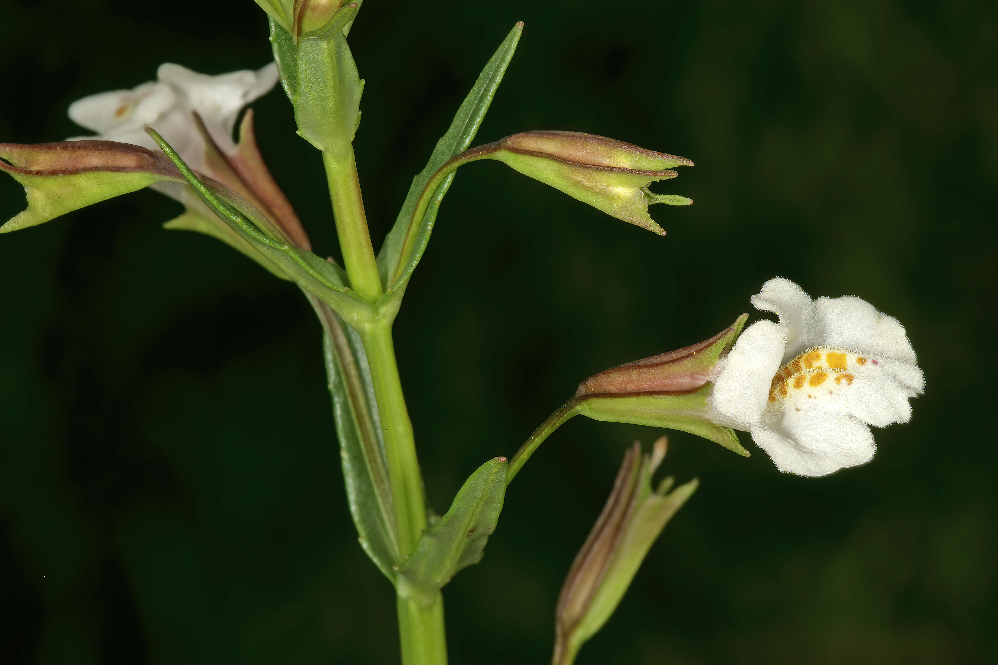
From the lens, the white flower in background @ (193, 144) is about 6 centimetres away.
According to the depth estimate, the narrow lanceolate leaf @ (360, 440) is 6 centimetres from the camera.
